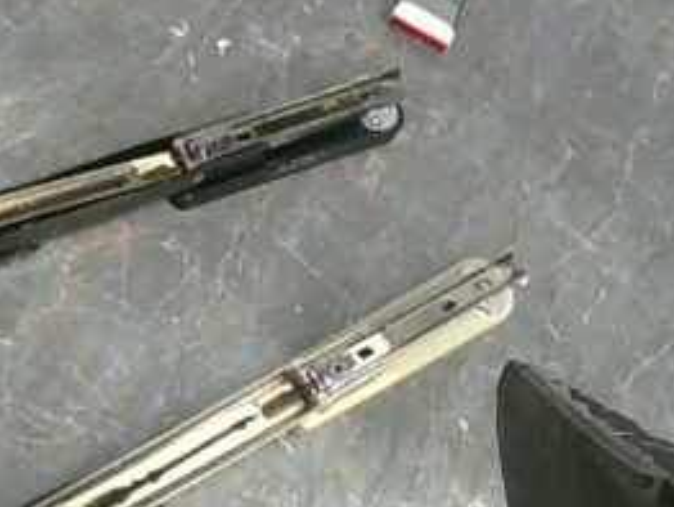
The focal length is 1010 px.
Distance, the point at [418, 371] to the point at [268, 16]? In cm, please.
21.5 centimeters.
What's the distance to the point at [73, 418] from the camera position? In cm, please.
41.1 centimeters.
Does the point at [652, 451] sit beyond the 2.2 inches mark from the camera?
Yes.
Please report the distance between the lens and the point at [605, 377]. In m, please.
0.547 meters.
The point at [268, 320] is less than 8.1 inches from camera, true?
No.
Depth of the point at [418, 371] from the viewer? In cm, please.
49.8 centimeters.
